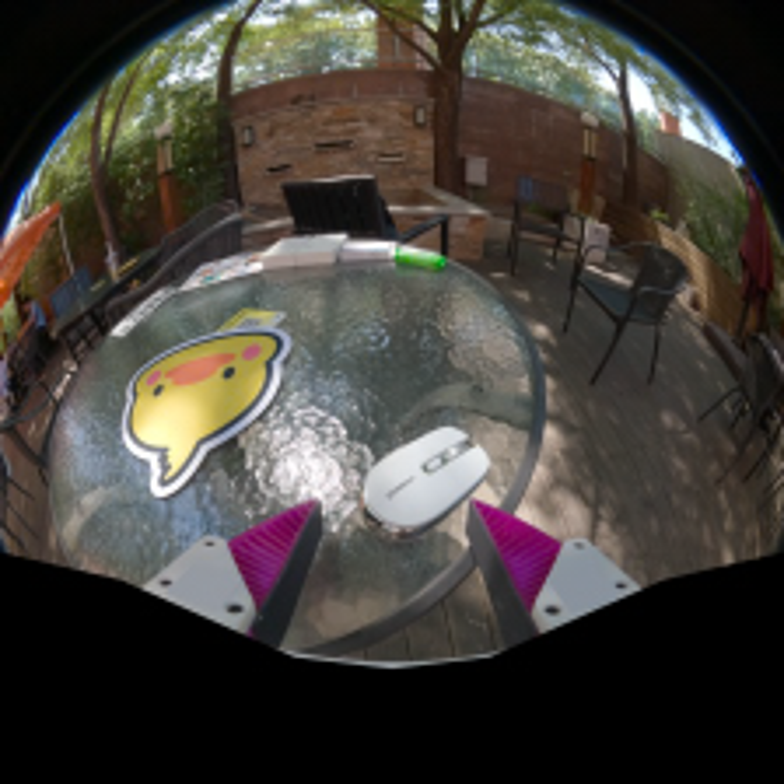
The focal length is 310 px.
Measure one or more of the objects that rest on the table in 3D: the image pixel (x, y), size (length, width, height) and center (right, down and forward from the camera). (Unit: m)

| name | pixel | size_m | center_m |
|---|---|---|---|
| white computer mouse | [421, 481] | [0.089, 0.053, 0.024] | [0.024, 0.064, 0.207] |

